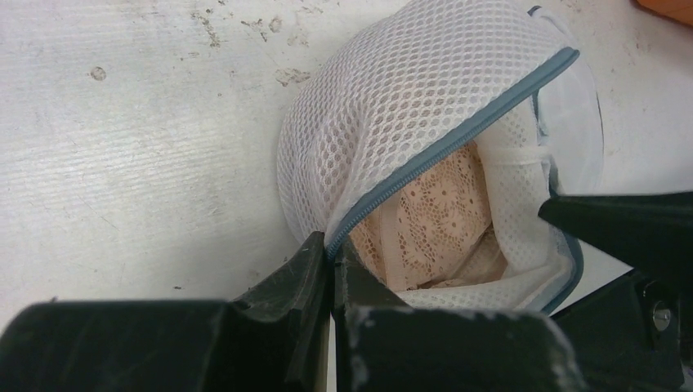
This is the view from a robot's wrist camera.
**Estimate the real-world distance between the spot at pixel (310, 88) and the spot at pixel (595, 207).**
13.9 centimeters

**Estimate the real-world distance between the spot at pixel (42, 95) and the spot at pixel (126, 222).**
7.1 centimeters

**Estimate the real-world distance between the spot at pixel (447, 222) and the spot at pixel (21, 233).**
21.4 centimeters

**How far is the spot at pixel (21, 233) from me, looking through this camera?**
16.3 centimeters

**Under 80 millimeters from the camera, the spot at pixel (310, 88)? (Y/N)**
N

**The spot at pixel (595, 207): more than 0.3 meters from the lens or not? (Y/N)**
N

